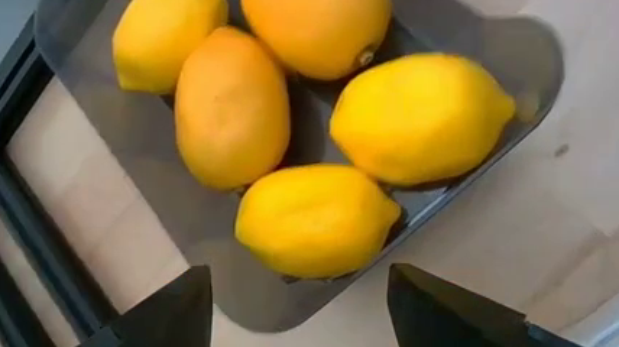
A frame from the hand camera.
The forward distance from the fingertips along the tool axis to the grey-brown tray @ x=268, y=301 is 11 cm.
